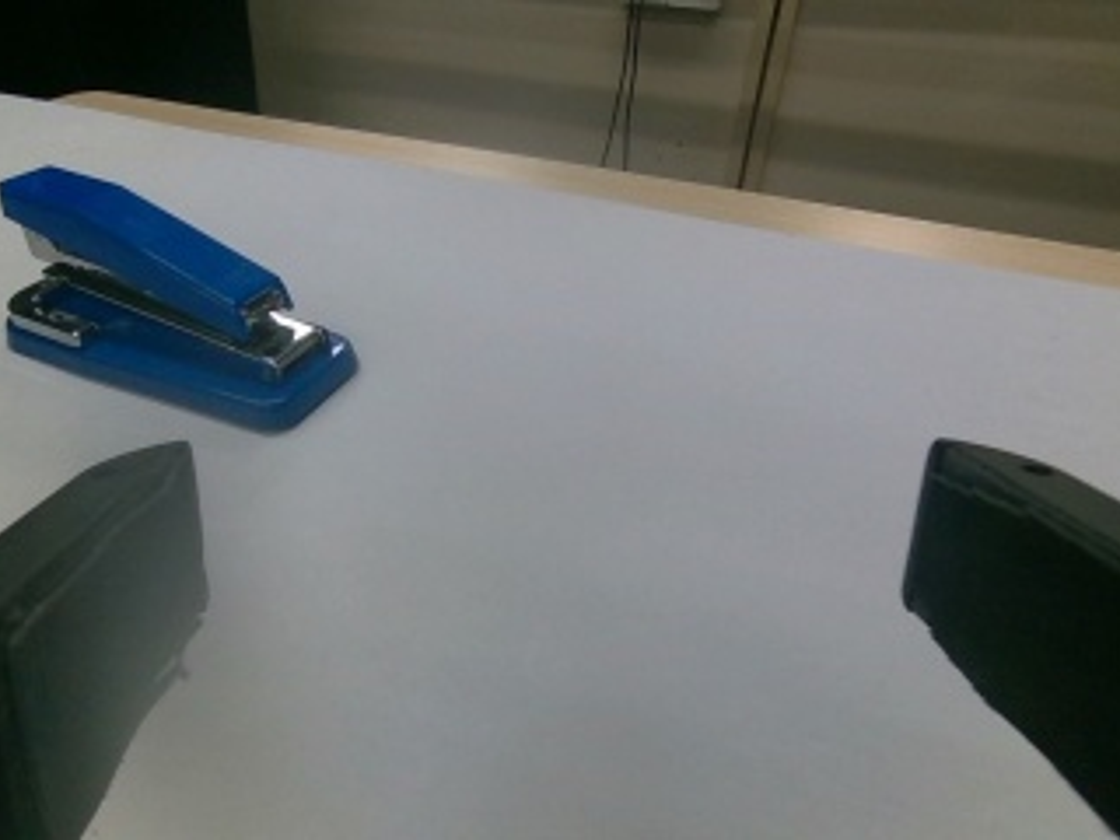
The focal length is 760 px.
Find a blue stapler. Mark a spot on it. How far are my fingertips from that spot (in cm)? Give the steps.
Where the fingertips would meet: pixel (545, 463), depth ≈ 11.2 cm
Blue stapler: pixel (155, 313), depth ≈ 25.9 cm
Forward = object depth - fingertip depth = 25.9 - 11.2 = 14.7 cm
Right of the fingertips ≈ -12.1 cm
Down from the fingertips ≈ -4.3 cm
Total distance = sqrt(forward^2 + right^2 + down^2) = sqrt(14.7^2 + (-12.1)^2 + (-4.3)^2) = 19.5 cm
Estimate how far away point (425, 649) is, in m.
0.180
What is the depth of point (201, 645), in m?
0.181
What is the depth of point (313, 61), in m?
1.563
